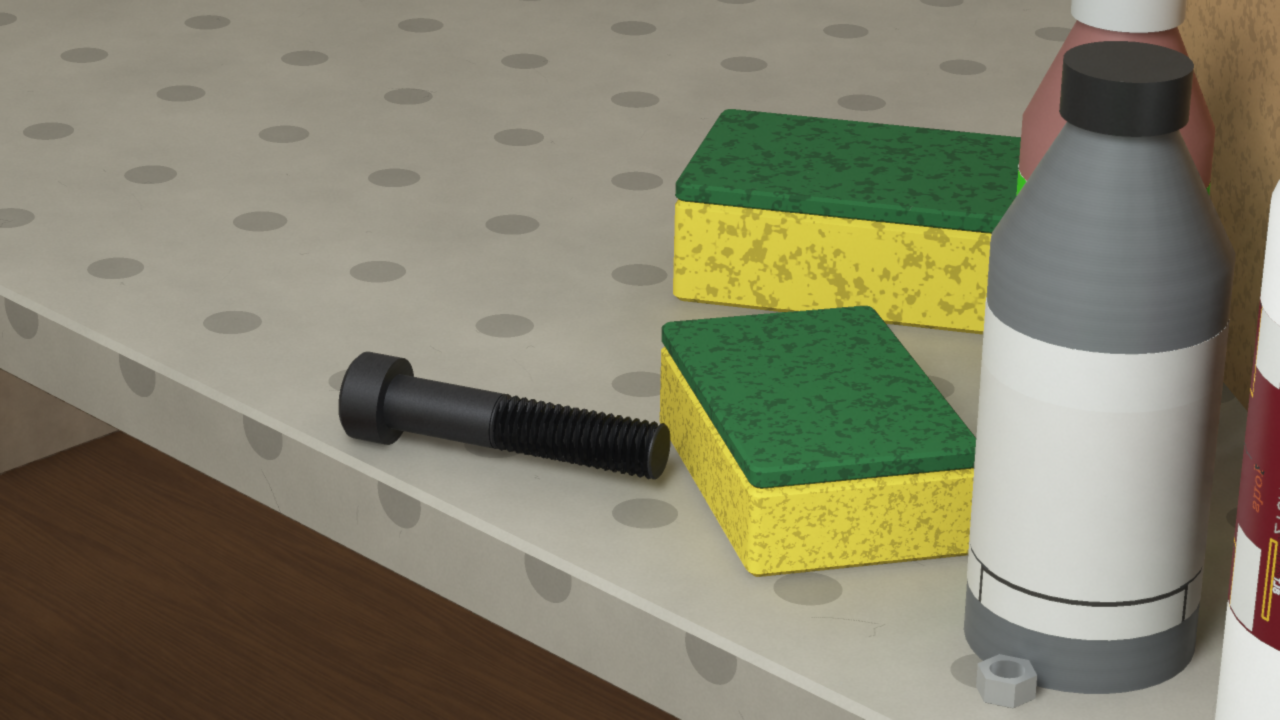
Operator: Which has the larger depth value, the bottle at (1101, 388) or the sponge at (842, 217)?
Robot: The sponge.
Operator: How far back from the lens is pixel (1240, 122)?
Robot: Approx. 35 inches.
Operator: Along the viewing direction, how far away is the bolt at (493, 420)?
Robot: Approx. 34 inches.
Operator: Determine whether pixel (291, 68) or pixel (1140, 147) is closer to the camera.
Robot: Pixel (1140, 147).
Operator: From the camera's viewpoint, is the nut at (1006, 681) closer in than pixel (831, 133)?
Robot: Yes.
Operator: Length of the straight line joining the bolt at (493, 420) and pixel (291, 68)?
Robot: Approx. 14 inches.
